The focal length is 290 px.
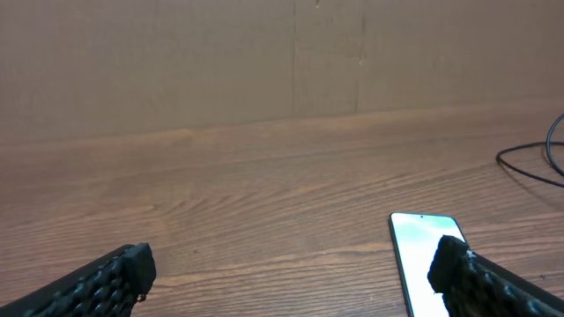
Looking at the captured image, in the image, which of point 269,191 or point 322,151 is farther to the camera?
point 322,151

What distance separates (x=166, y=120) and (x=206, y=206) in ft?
0.94

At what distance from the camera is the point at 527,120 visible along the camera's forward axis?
1.959 ft

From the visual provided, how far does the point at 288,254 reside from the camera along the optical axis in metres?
0.31

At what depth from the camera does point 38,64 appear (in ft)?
1.64

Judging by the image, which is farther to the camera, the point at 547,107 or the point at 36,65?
the point at 547,107

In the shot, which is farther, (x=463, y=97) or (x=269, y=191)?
(x=463, y=97)

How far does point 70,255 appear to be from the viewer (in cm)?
31.1

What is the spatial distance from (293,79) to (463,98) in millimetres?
429

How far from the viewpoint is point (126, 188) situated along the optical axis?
416 millimetres

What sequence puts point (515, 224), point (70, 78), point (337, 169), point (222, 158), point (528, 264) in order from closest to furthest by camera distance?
1. point (528, 264)
2. point (515, 224)
3. point (337, 169)
4. point (222, 158)
5. point (70, 78)

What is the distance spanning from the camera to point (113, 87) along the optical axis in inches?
21.20

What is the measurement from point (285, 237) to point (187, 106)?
1.229 feet

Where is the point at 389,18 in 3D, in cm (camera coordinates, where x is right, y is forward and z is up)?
(21.7, 57.4, 28.6)

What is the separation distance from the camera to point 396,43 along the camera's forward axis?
1.967ft

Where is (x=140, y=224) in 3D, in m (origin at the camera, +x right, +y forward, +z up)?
(-0.175, 0.350, -0.081)

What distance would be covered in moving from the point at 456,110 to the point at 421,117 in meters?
0.10

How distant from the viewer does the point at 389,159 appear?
1.544ft

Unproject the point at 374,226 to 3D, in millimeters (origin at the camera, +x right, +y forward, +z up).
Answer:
(110, 341, -80)

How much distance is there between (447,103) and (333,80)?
30.2 centimetres

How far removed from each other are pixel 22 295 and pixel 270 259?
0.784 feet

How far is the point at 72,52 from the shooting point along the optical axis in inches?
19.66

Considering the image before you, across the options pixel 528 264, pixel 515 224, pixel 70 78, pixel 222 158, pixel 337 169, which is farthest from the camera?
pixel 70 78
